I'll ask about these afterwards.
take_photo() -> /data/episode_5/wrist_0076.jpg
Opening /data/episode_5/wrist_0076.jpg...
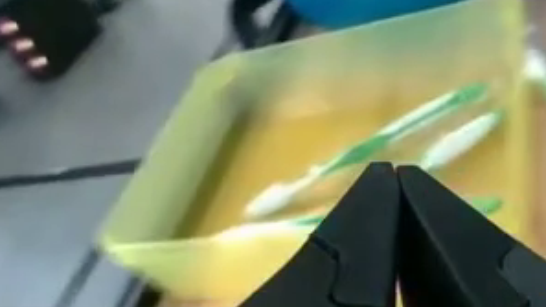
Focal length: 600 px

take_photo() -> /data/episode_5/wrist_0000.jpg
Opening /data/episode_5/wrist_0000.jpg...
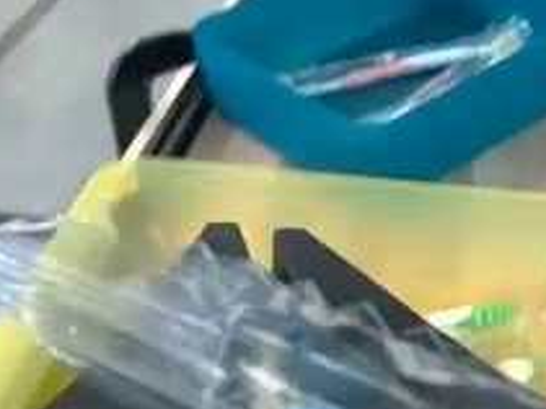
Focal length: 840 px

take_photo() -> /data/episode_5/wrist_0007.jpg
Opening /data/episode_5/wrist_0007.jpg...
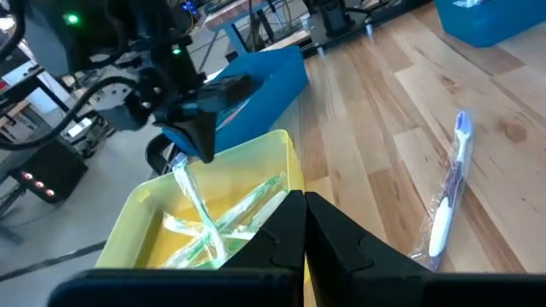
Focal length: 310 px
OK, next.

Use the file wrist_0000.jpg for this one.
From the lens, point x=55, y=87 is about 2.40 meters away.
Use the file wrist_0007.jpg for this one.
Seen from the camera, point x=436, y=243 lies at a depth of 0.26 meters.
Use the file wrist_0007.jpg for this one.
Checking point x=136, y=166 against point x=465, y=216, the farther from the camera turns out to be point x=136, y=166.
